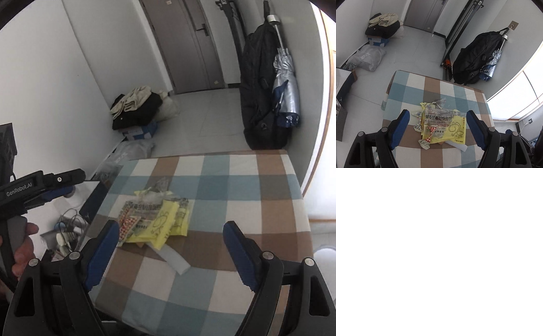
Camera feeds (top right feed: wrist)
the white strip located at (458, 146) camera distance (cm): 22
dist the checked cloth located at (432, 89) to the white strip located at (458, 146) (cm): 21
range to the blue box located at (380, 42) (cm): 95
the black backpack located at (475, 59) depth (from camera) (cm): 51
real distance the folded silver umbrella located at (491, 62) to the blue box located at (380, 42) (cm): 129
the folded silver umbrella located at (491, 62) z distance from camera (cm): 45
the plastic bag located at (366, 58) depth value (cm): 61
